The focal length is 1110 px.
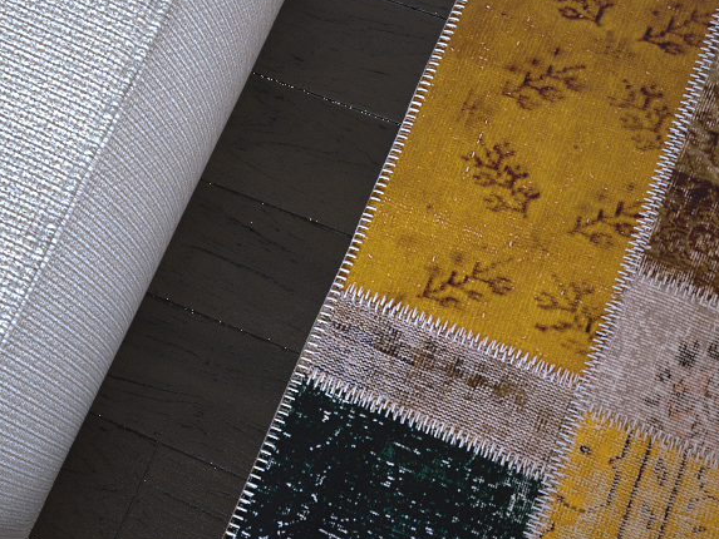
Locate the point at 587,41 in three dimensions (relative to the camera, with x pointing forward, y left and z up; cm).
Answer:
(134, -27, 27)

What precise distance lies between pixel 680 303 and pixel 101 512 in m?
0.67

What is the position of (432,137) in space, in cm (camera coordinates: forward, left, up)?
(130, -8, 15)

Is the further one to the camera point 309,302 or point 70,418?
point 309,302

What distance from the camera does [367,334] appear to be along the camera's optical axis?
1230mm

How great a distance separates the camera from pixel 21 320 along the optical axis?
92 cm

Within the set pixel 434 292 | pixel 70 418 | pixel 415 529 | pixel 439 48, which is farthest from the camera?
pixel 439 48

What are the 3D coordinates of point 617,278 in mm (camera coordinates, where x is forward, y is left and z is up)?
(1249, -283, -10)

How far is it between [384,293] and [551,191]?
225 millimetres

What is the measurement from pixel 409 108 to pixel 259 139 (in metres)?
0.18

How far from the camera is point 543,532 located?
1.16 m

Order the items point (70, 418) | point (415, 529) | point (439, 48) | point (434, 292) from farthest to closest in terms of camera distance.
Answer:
1. point (439, 48)
2. point (434, 292)
3. point (415, 529)
4. point (70, 418)

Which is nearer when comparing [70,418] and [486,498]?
[70,418]

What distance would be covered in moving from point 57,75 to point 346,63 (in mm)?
478

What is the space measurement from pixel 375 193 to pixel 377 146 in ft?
0.21

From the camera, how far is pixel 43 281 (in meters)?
0.93

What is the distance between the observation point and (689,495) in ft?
3.86

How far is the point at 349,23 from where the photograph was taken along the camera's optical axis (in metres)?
1.36

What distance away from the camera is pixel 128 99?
974 millimetres

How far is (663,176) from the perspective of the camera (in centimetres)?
129

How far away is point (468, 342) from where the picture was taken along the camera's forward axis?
1.23 metres

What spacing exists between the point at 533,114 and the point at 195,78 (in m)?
0.44

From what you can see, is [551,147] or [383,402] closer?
[383,402]
